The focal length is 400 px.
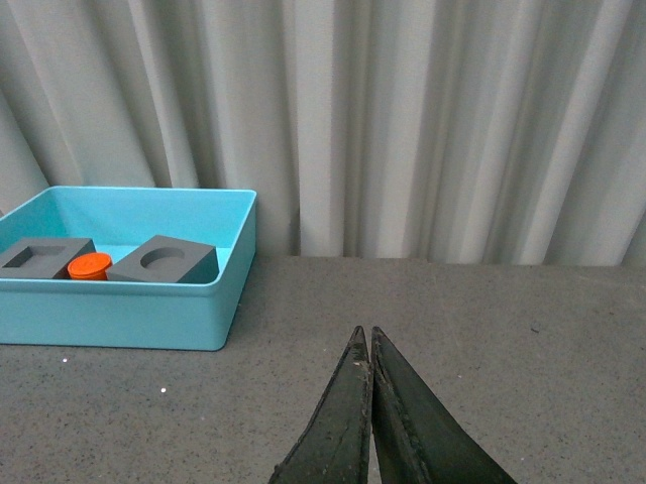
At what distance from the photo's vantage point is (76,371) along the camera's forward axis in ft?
1.40

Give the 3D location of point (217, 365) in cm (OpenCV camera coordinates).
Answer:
(-11.6, 13.0, 43.7)

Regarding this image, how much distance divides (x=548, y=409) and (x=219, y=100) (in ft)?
1.73

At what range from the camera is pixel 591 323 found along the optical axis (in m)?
0.50

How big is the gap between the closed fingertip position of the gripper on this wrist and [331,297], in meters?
0.44

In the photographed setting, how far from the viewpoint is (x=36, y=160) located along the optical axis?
23.25 inches

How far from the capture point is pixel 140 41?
1.601ft

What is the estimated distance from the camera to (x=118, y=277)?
44.3 centimetres

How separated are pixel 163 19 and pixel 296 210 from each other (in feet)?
1.04

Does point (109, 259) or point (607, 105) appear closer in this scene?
point (109, 259)

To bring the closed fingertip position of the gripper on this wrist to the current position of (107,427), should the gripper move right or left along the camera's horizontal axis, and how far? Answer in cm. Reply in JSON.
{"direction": "left", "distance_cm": 21.0}

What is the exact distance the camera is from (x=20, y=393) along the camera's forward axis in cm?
40.2

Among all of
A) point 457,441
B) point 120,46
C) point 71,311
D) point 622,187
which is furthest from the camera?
point 622,187

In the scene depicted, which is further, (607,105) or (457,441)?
(607,105)

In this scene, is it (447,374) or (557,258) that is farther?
(557,258)

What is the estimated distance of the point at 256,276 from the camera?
580mm

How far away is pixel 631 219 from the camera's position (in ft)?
1.87

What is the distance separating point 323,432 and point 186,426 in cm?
36.0

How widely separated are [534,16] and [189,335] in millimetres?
529

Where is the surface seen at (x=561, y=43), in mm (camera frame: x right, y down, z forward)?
(291, -249, 487)

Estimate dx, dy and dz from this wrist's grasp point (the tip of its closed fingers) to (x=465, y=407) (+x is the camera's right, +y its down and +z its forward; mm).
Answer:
(132, 137, 294)

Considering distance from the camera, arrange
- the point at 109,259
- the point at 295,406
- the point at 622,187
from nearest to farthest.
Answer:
the point at 295,406 → the point at 109,259 → the point at 622,187

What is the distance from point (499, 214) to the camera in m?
0.60

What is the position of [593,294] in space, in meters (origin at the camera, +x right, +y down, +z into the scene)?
(0.375, 0.067, 0.556)

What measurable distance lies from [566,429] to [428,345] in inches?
6.01

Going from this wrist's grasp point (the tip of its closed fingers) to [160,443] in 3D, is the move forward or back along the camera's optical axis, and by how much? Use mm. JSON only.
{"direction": "forward", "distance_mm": 257}
